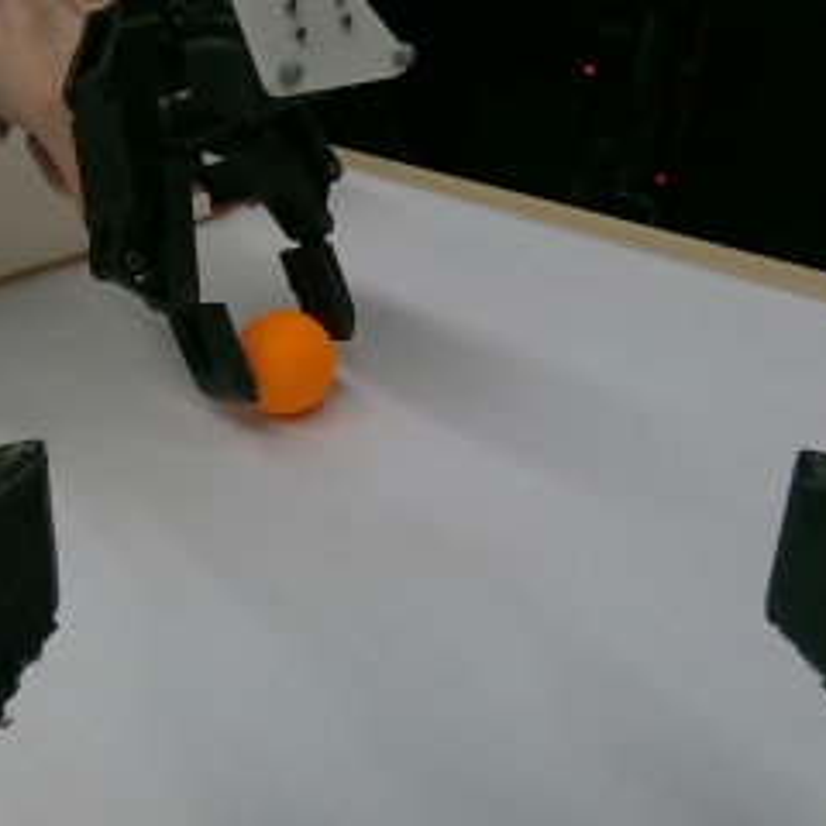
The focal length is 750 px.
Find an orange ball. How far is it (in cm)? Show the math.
Location: (290, 349)
Endpoints: (278, 312), (305, 408)
Span in pixels = √((305 - 278)² + (408 - 312)²) = 100 px
Actual span ≈ 3.7 cm
Depth = focal length × actual span / span in pixels = 750 × 3.7 / 100 = 27.8 cm
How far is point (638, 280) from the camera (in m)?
0.401
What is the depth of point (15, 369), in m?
0.340
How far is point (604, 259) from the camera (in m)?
0.427
